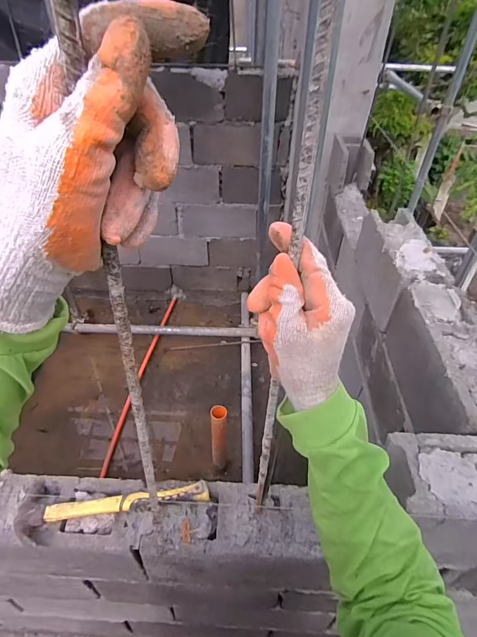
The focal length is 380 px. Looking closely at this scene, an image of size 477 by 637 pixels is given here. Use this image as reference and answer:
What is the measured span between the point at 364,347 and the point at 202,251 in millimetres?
1242

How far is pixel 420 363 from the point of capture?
79.6cm

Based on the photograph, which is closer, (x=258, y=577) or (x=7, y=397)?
(x=7, y=397)

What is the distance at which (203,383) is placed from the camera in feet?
6.33

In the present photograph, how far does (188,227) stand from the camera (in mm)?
2043

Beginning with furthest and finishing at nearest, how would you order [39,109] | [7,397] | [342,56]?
[342,56] → [7,397] → [39,109]

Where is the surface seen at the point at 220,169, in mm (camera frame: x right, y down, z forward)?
(-88, -717, 1839)

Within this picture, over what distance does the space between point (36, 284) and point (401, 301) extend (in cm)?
84.3

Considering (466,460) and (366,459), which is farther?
(466,460)

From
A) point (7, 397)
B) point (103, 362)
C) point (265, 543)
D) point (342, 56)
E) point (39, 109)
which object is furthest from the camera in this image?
point (103, 362)

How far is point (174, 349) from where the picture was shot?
2.03 m

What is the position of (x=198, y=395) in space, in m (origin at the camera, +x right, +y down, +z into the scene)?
(-0.200, 0.378, 1.900)

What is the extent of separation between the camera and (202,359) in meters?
1.98

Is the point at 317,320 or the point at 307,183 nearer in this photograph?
the point at 307,183

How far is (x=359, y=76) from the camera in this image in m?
1.47

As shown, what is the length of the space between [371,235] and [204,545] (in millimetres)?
898

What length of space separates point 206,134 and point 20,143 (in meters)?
1.74

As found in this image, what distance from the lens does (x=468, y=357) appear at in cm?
72.6

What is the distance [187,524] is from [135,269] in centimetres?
173.9

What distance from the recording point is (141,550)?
2.186 ft

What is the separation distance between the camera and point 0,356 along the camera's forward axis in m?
0.24

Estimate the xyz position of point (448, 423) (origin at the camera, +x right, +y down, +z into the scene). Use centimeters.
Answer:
(36.9, 18.4, 68.6)

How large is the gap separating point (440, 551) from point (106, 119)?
0.73 meters
